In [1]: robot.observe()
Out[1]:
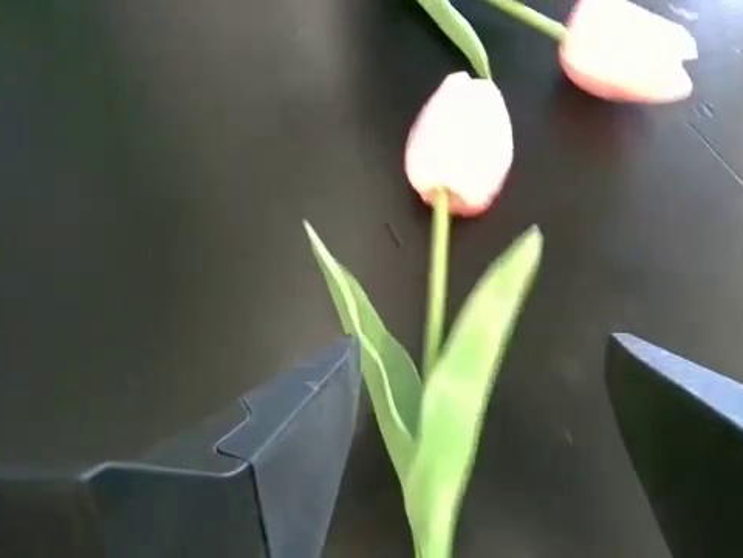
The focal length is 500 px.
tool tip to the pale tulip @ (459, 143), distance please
Roughly 81mm
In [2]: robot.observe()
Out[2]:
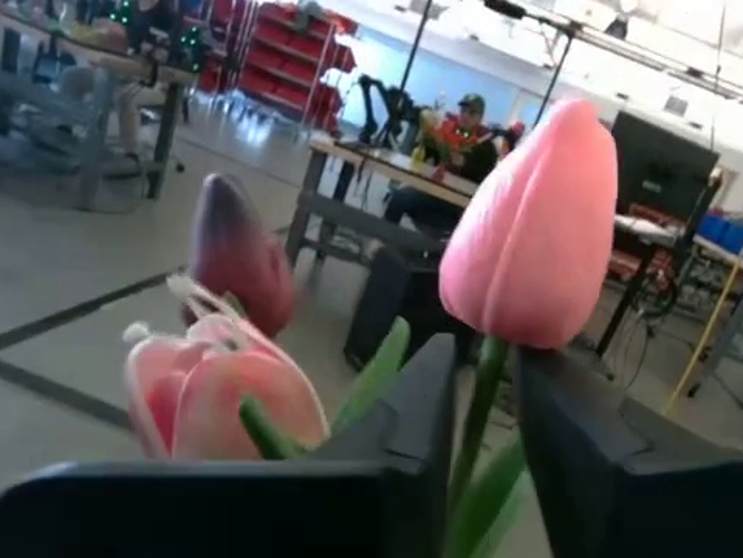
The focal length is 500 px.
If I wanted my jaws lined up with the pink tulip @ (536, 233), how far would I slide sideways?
Right by 5mm
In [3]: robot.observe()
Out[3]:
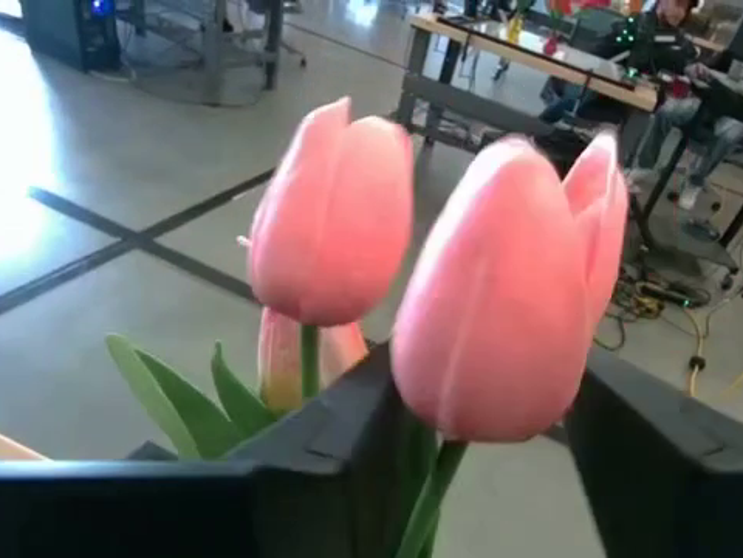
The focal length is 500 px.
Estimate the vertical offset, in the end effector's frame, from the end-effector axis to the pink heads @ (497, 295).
Up by 29mm
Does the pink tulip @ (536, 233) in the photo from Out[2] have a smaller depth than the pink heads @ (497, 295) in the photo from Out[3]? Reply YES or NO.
NO
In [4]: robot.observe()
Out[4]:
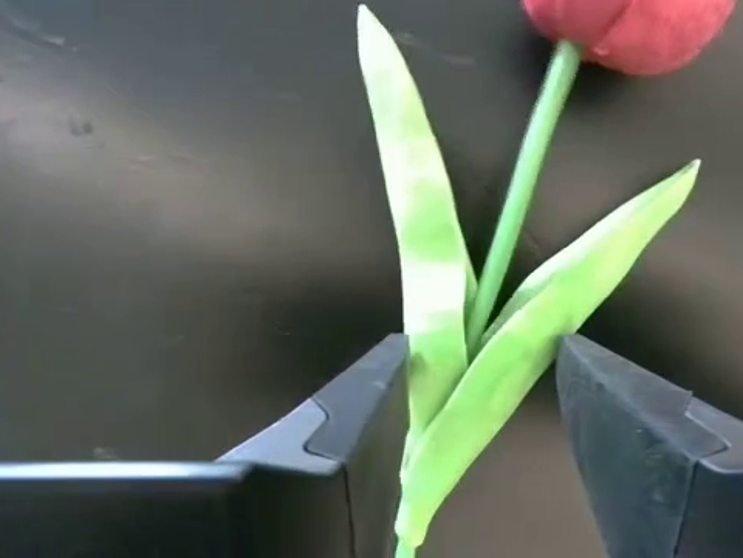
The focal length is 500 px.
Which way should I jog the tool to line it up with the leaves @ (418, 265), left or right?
Left
